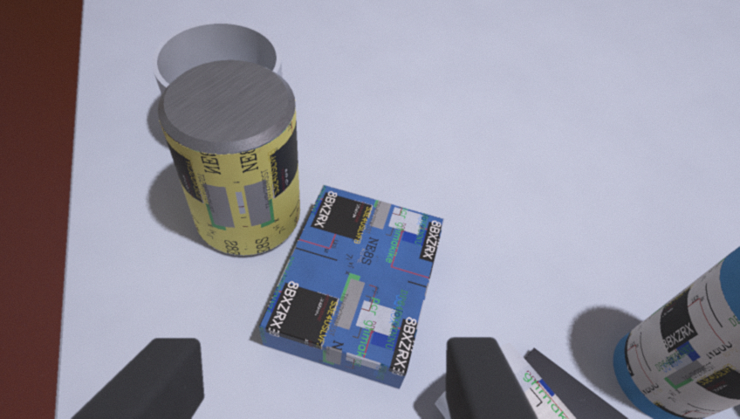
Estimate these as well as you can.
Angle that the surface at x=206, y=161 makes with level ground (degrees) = 90
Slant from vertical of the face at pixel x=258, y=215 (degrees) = 0
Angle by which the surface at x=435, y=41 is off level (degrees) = 0
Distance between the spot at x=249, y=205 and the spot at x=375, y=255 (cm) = 8.4
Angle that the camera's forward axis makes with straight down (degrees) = 36
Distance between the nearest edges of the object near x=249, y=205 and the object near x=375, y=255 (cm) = 1.2
